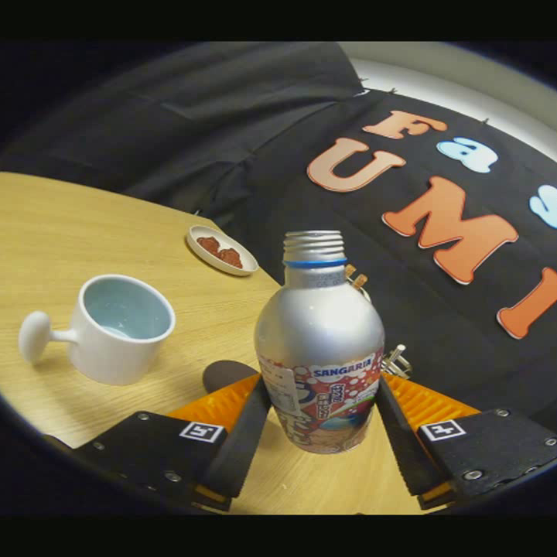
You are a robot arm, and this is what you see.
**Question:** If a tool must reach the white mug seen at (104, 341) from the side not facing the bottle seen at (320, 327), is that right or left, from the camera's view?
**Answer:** left

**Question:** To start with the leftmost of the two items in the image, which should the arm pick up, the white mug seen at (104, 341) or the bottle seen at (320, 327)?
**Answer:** the white mug

